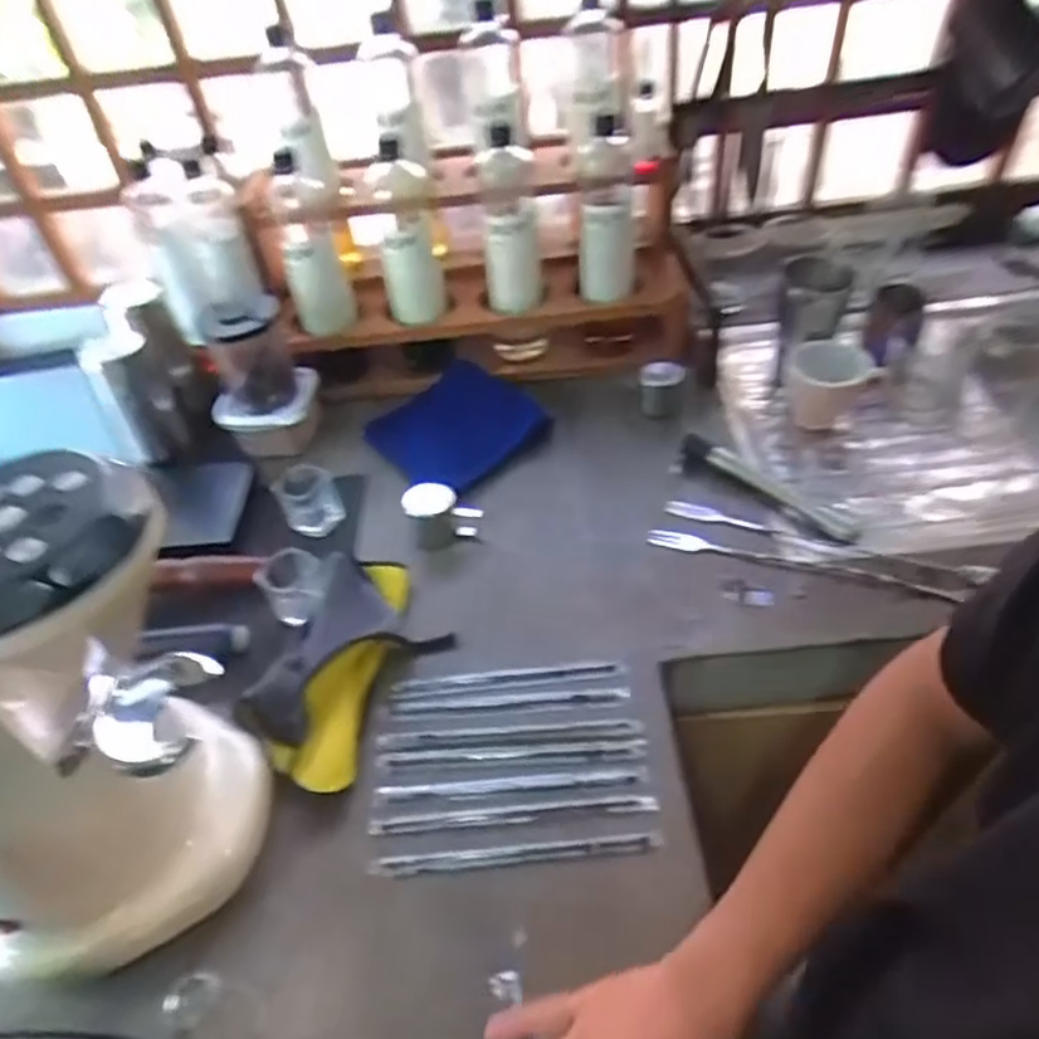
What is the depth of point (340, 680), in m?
0.631
